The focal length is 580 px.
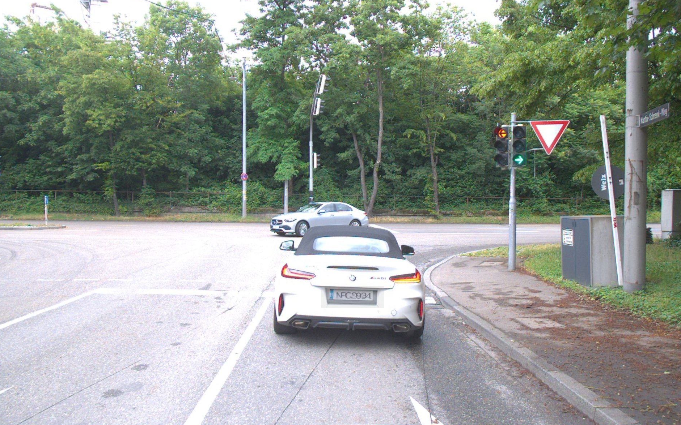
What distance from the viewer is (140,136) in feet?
120

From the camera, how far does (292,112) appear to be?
39700mm

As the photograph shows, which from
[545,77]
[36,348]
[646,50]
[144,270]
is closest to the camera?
[36,348]

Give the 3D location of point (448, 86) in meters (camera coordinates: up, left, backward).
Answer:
(8.16, -7.31, -39.62)

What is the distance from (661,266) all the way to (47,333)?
11.1m

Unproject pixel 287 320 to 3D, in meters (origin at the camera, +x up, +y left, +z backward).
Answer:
(-1.15, 0.59, -6.53)

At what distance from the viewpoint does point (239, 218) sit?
37755 mm

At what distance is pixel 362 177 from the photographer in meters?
38.9

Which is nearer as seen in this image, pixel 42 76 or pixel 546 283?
pixel 546 283

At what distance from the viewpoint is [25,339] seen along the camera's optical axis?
6.70 meters

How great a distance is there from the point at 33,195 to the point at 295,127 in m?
20.3

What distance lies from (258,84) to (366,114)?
7.53m

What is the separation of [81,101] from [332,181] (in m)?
16.5

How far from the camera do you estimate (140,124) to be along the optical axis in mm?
37312

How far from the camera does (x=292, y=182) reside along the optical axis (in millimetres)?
40259

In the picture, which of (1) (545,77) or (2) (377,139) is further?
(2) (377,139)

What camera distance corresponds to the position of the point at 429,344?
22.1 feet

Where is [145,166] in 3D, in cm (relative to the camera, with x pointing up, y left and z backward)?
(272, 1218, -3650)

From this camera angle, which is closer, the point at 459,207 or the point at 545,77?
the point at 545,77

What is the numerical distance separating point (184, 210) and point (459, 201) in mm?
18551

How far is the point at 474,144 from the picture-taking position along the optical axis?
38.5 meters

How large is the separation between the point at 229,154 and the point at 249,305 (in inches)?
1284

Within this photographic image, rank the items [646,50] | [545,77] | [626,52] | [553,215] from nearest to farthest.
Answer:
[646,50], [626,52], [545,77], [553,215]
